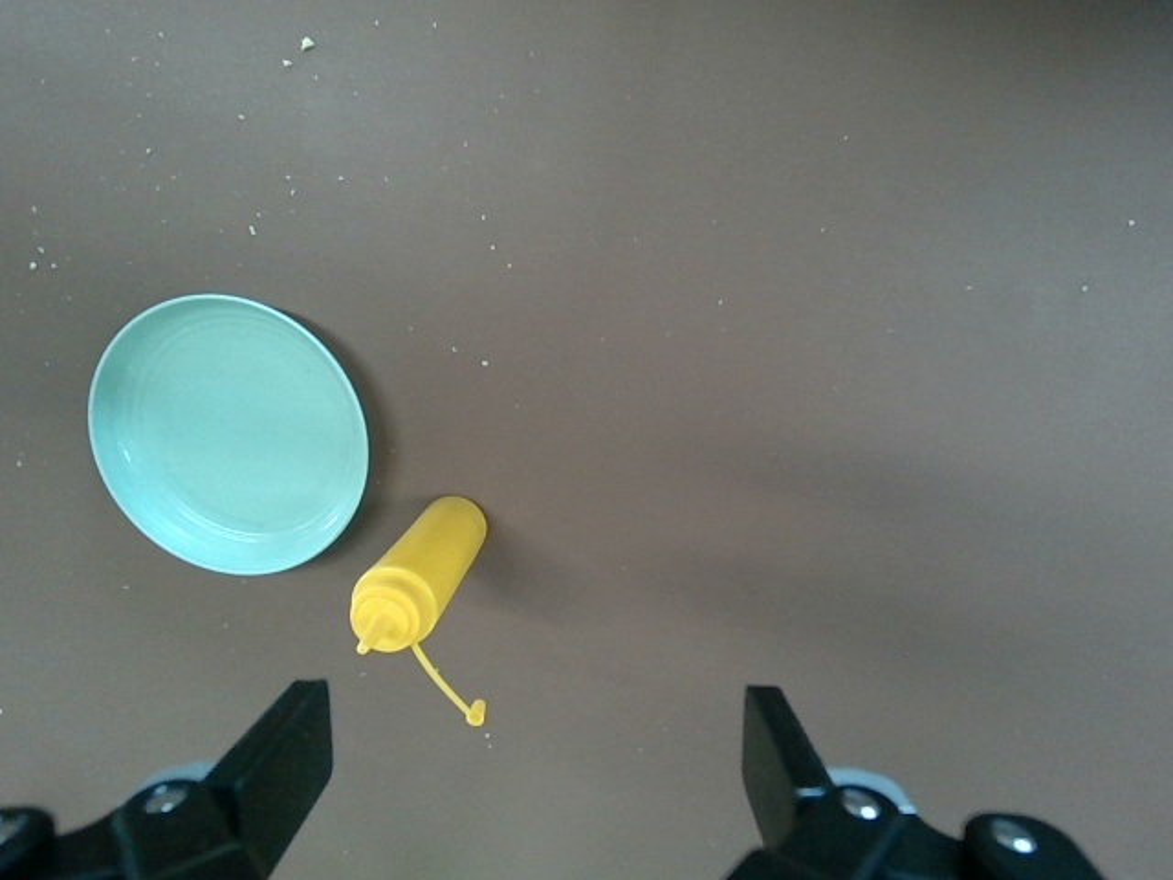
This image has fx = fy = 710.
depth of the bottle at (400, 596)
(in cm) 37.3 cm.
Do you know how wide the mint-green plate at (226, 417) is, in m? 0.198 m.
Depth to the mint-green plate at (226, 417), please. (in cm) 50.1 cm.
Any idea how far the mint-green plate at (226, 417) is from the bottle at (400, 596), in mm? 227 mm.
